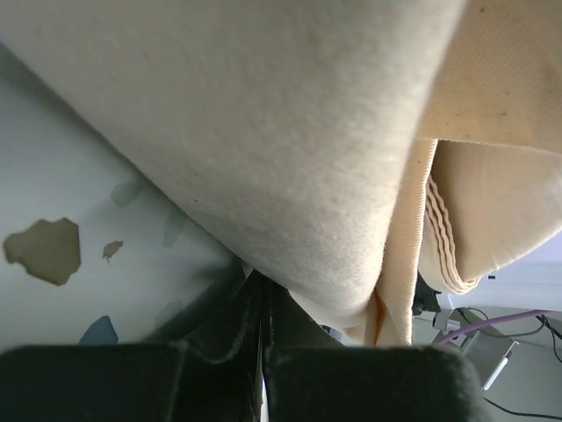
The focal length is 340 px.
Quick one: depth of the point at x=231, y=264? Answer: The camera sees the point at x=231, y=264 at a depth of 126 mm.
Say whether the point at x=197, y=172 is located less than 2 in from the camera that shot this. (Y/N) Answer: N
